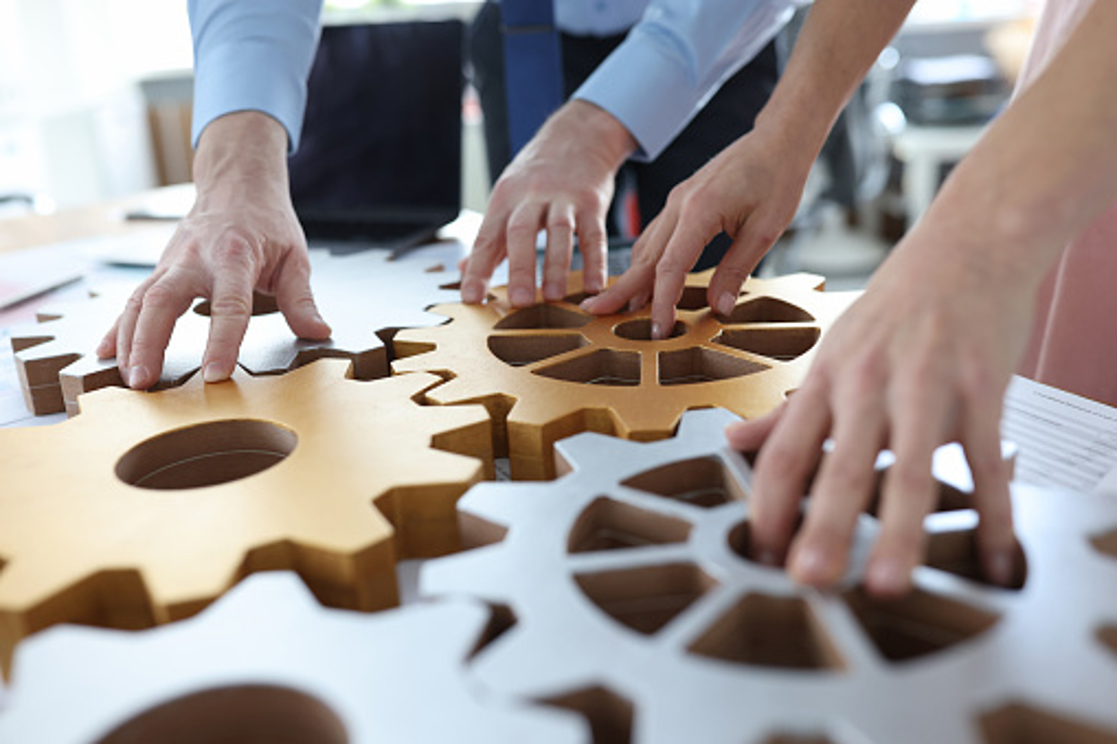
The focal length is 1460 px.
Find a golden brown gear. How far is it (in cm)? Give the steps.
Location: (622, 363)
Opposite edges: (398, 372), (854, 297)
Apparent size = √((854 - 398)² + (372 - 297)²) = 462 px
True size ≈ 28.7 cm
Distance from the camera = focal length × true size / apparent size = 1460 × 28.7 / 462 = 90.7 cm
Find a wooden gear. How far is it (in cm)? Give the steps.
Location: (266, 341)
Opposite edges: (20, 372), (455, 288)
Apparent size = √((455 - 20)² + (372 - 288)²) = 443 px
True size ≈ 30.3 cm
Distance from the camera = focal length × true size / apparent size = 1460 × 30.3 / 443 = 99.9 cm
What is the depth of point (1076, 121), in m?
0.679
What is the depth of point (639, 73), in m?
1.145
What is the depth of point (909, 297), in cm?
66.8
